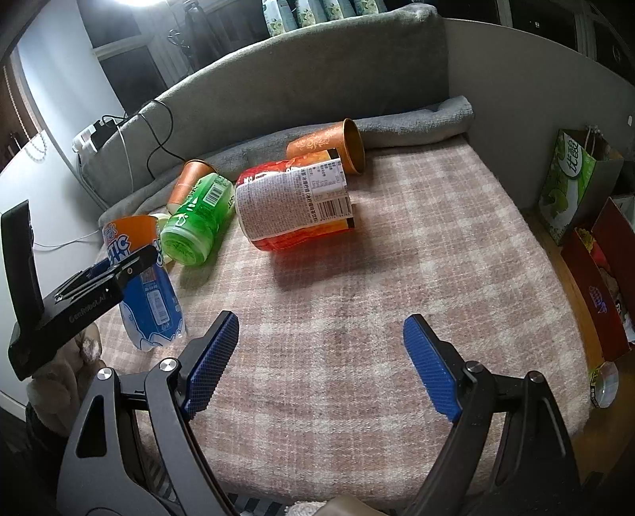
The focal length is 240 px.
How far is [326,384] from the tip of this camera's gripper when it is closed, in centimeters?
6.4

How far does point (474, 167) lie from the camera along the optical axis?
0.243 m

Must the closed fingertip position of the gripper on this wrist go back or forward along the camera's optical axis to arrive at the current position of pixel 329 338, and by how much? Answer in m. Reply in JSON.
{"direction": "forward", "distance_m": 0.048}

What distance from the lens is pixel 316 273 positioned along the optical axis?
0.222m

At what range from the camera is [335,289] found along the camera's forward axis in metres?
0.204

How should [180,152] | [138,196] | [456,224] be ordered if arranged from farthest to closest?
[138,196], [180,152], [456,224]

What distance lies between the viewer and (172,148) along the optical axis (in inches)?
14.76

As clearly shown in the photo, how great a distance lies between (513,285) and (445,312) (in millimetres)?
67

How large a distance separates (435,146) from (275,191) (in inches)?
9.34

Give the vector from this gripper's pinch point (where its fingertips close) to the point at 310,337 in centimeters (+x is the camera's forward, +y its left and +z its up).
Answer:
(5.4, 0.8, -3.1)

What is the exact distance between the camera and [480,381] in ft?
0.197

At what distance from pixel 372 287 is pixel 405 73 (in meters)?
0.311

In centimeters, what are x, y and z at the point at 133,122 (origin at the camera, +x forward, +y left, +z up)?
(32.2, 36.0, 24.9)

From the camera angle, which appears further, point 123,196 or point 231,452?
point 123,196

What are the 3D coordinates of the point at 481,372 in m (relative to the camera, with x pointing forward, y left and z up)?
(0.064, -0.057, -0.043)

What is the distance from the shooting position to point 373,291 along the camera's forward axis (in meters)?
0.193

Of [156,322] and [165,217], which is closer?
[156,322]

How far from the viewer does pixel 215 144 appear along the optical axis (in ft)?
1.242

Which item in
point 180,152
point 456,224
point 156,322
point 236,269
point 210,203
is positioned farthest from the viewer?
point 180,152

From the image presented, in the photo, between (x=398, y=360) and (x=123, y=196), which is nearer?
(x=398, y=360)

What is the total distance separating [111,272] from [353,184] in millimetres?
266

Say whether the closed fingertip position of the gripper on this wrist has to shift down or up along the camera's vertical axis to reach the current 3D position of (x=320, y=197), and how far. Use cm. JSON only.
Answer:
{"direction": "up", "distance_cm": 7.9}

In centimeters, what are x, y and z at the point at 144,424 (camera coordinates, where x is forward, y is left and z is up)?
(15.7, 18.3, -18.3)

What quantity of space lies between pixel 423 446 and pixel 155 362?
0.867 feet

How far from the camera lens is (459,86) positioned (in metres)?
0.270

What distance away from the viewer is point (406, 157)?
0.950 feet

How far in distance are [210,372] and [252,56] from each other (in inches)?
14.97
